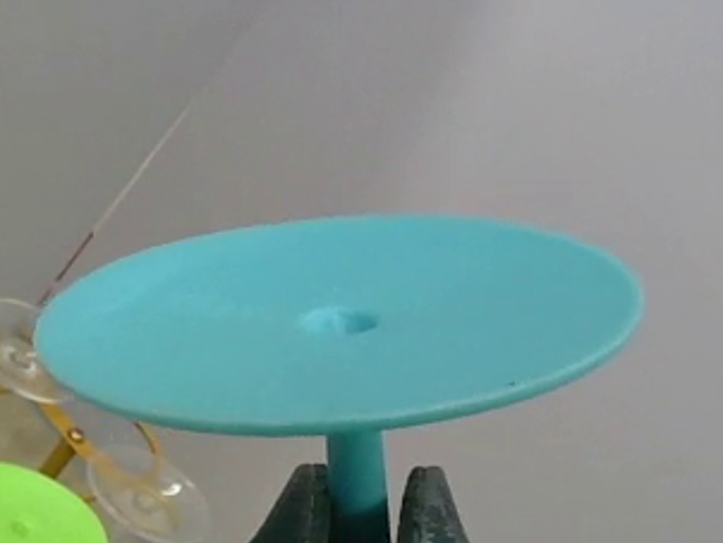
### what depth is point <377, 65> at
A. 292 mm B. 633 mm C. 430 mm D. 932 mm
D

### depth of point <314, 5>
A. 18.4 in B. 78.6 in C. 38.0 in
C

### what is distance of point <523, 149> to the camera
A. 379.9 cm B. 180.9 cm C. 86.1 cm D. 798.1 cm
C

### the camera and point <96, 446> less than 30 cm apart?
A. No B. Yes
A

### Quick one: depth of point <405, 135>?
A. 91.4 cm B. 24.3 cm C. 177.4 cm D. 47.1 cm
A

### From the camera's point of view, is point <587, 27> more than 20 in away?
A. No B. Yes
B

